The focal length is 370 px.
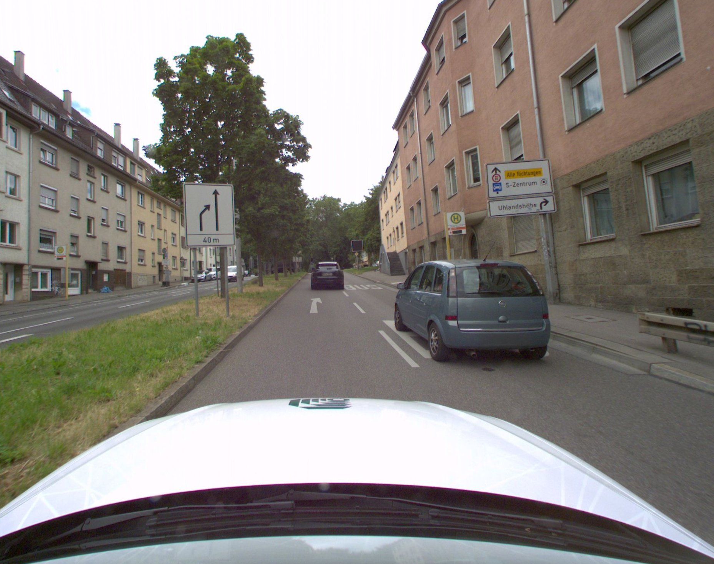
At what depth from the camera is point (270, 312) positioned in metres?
11.6

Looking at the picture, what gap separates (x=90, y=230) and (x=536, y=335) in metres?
33.2

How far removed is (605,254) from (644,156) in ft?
7.37

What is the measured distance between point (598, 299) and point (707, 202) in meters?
3.32

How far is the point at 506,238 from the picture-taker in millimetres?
14060

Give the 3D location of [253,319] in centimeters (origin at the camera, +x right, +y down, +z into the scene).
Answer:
(-267, 94, 926)

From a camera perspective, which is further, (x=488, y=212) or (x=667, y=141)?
(x=488, y=212)

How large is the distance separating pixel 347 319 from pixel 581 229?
21.5ft

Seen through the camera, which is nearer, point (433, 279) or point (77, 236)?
point (433, 279)

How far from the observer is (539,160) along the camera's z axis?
35.8ft

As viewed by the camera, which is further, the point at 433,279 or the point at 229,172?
the point at 229,172

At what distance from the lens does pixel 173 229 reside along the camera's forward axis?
146ft

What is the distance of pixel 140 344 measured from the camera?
5.84 metres

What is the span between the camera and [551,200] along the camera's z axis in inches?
430

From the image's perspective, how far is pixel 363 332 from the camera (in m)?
8.17

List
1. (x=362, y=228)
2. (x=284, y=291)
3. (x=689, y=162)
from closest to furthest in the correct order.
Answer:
1. (x=689, y=162)
2. (x=284, y=291)
3. (x=362, y=228)

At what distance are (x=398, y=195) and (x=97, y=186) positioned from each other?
26.5m

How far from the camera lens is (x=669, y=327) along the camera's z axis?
5.79m

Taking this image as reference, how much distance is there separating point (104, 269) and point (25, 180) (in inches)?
392

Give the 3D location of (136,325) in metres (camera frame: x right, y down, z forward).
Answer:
(-4.99, 0.96, 7.92)

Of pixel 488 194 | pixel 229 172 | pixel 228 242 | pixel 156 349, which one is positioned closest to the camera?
pixel 156 349

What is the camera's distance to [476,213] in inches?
617

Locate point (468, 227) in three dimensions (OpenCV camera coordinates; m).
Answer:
(4.85, -2.44, 17.14)
